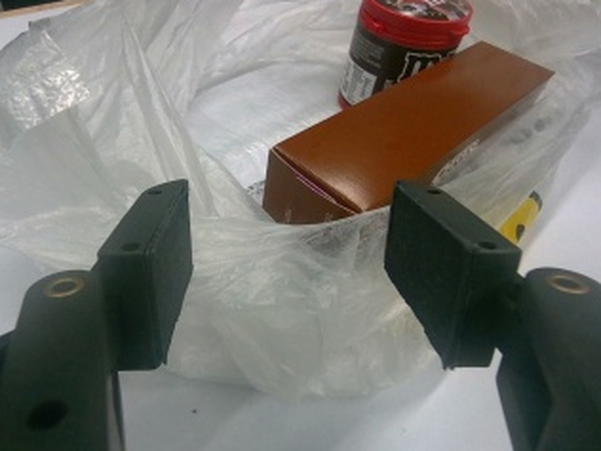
Nearer to camera: the surface at (484, 208), or the surface at (371, 370)?
=> the surface at (371, 370)
So how far away from us is the surface at (124, 305) in this picture?
=> 7.4 centimetres
Need to know the nearer one: the surface at (347, 143) or the surface at (305, 337).
=> the surface at (305, 337)
Can you tell me whether the surface at (301, 42) or the surface at (527, 56) is closer to the camera?
=> the surface at (527, 56)
How far are the surface at (124, 305) and the surface at (527, 56) from each other?
=> 30.1 centimetres
